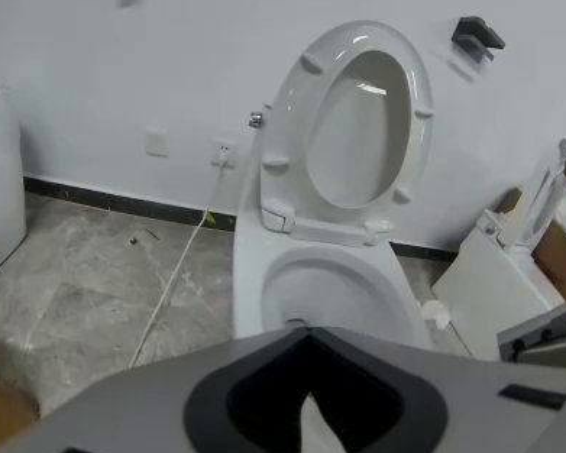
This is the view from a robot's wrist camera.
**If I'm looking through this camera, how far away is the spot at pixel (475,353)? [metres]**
0.669

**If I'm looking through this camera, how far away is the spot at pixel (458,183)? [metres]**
0.854

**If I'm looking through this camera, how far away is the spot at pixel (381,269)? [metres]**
0.443

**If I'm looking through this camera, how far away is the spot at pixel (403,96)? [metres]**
0.359

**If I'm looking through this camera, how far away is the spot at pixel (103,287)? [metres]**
0.608

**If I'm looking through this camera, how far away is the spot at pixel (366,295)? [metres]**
0.474

